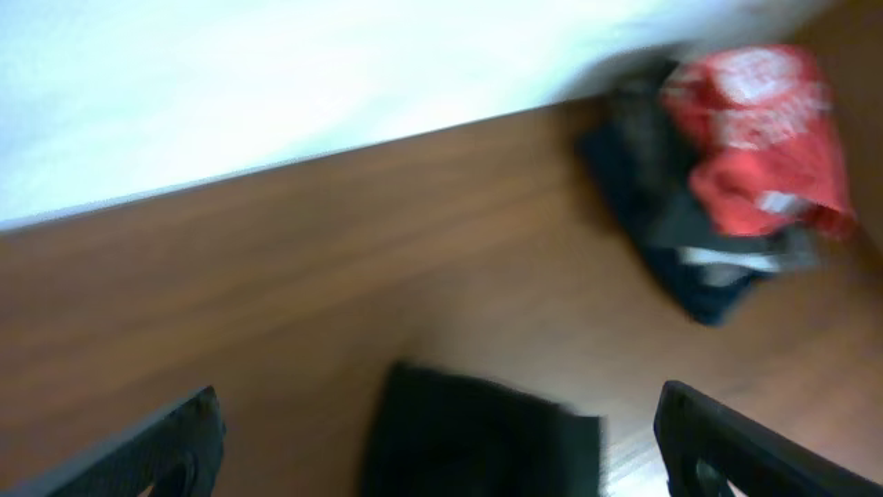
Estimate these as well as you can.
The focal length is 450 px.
Determine the lateral and vertical displacement of the end effector required to align it with the black cloth located at <471, 439> in the tool frame. Answer: 23 millimetres right and 236 millimetres down
How far must the end effector move forward until its tips are level with the black cloth located at <471, 439>? Answer: Roughly 196 millimetres
